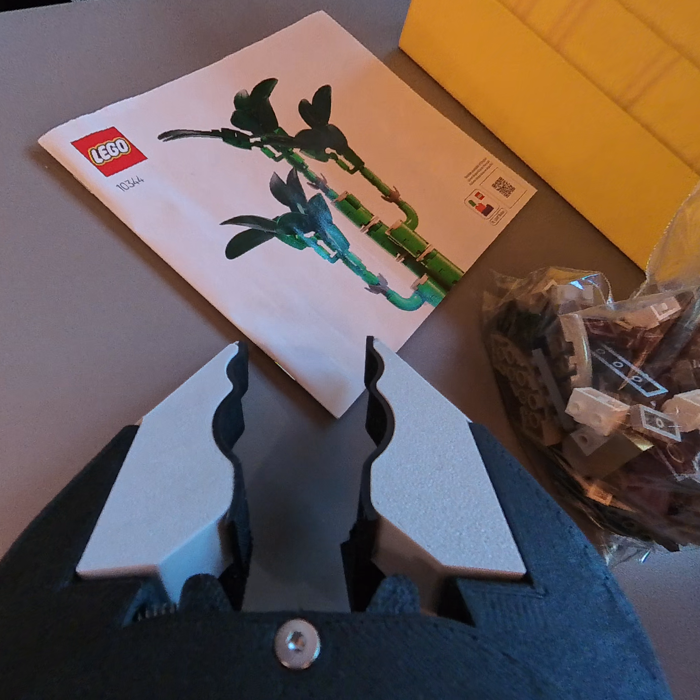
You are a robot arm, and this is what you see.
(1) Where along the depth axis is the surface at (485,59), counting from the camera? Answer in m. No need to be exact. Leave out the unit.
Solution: 0.24
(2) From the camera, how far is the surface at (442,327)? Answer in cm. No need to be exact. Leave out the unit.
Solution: 19
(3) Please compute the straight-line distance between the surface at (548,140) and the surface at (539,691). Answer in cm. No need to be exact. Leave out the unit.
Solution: 27
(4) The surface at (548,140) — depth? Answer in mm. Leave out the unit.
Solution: 245
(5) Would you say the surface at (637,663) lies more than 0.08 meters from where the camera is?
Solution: no
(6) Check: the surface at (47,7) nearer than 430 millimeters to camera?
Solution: yes
